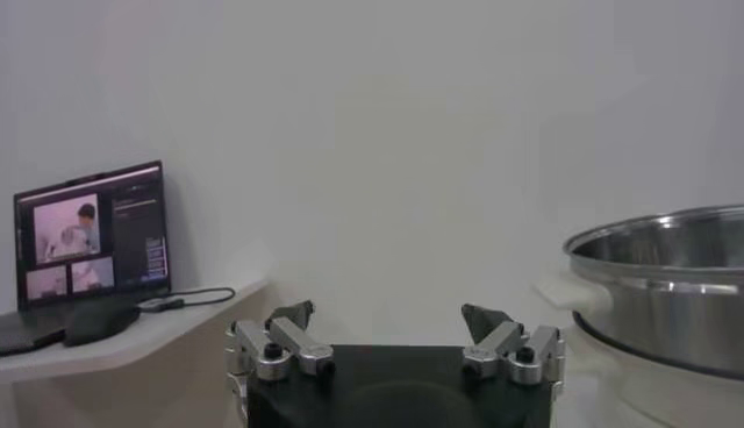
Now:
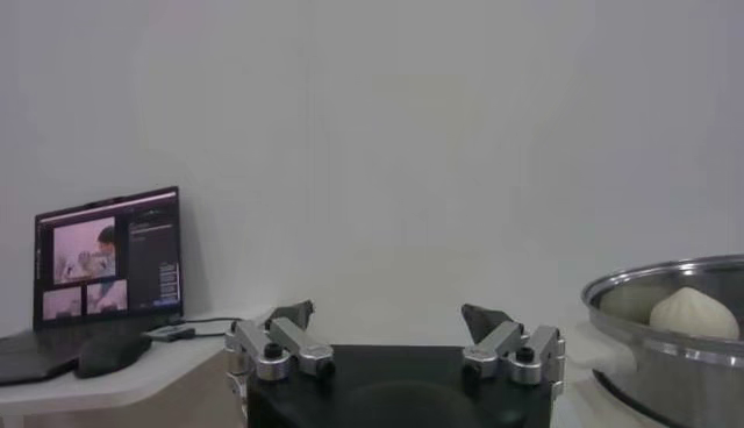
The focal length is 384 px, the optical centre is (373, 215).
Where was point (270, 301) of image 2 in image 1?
[260, 274]
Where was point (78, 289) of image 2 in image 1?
[62, 267]
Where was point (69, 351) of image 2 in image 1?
[55, 324]
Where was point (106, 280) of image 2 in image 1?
[91, 258]
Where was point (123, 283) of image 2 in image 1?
[109, 260]
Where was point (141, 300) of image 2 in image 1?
[127, 276]
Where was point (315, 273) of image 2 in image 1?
[303, 244]
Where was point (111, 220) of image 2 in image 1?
[92, 197]
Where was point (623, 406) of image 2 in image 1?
[602, 345]
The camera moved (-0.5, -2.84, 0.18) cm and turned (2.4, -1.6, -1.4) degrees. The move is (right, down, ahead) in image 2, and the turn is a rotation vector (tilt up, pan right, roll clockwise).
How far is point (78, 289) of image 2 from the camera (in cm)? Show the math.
In image 1: (62, 267)
Lens distortion: small
Without the rotation = (62, 267) rotated by (-2.4, 1.6, 1.4) degrees = (76, 275)
Disparity in y = 275 - 289 = -14 px
Pixels from centre = 275 - 215 = 60 px
Depth = (focal length × move down - pixels from centre × move ahead) / disparity = (384 × (-2.84) - 60 × 0.18) / (-14) = (-1090.56 - 10.8) / (-14) = -1101.36 / (-14) = 78.7 cm
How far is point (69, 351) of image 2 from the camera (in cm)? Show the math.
In image 1: (55, 324)
Lens distortion: small
Without the rotation = (55, 324) rotated by (-2.4, 1.6, 1.4) degrees = (66, 331)
Disparity in y = 331 - 351 = -20 px
Pixels from centre = 331 - 215 = 116 px
Depth = (focal length × move down - pixels from centre × move ahead) / disparity = (384 × (-2.84) - 116 × 0.18) / (-20) = (-1090.56 - 20.88) / (-20) = -1111.44 / (-20) = 55.6 cm
